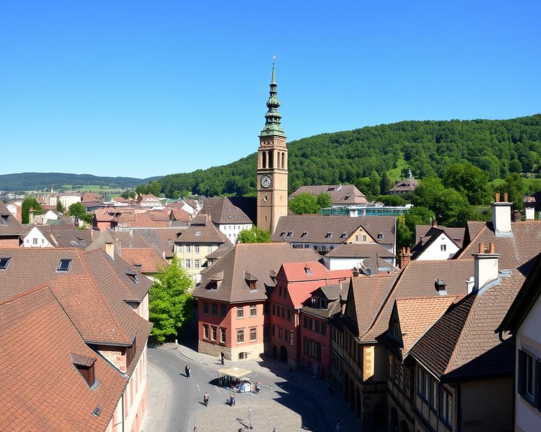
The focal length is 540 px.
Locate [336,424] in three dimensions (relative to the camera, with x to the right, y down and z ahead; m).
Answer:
(4.02, 12.70, 33.03)

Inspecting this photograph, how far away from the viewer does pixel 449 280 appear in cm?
3216

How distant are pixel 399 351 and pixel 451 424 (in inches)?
225

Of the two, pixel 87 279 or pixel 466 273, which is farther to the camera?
pixel 466 273

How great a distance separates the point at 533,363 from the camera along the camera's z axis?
13.7 meters

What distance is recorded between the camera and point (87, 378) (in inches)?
789

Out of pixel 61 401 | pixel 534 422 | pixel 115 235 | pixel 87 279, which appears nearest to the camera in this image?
pixel 534 422

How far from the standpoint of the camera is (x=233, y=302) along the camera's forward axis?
51312 millimetres

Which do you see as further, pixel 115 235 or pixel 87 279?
pixel 115 235

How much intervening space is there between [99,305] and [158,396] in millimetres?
17232

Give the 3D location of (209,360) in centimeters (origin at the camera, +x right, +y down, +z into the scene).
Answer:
(-583, 1378, 5191)

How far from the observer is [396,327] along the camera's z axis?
1073 inches

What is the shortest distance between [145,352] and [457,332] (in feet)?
70.8

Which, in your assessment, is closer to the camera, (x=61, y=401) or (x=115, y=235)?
(x=61, y=401)

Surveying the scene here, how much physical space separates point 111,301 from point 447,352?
54.8 feet

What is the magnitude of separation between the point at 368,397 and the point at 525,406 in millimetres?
18531

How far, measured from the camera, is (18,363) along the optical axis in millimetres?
16844

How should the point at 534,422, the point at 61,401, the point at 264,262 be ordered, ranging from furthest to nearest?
1. the point at 264,262
2. the point at 61,401
3. the point at 534,422

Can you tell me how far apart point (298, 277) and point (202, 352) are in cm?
1301

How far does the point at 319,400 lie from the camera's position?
39719 mm

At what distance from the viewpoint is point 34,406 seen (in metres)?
15.7

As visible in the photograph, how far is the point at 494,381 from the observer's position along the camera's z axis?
20391 millimetres

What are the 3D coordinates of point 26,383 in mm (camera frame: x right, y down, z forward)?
(-7321, 5041, 16312)
